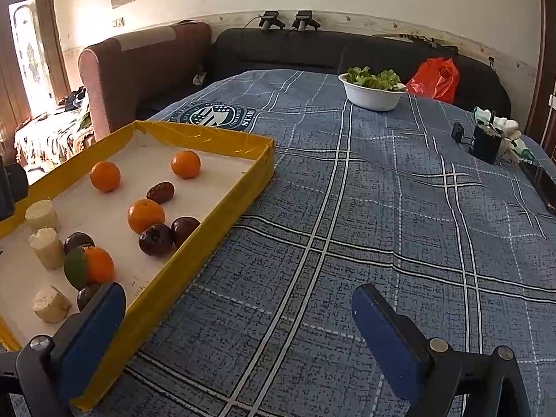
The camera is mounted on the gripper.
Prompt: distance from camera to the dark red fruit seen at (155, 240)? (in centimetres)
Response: 21.7 centimetres

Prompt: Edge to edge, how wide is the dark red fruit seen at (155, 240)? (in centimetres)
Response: 2.9 centimetres

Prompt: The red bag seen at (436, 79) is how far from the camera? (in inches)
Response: 31.3 inches

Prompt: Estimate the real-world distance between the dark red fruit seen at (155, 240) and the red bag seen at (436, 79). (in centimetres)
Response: 114.4 centimetres

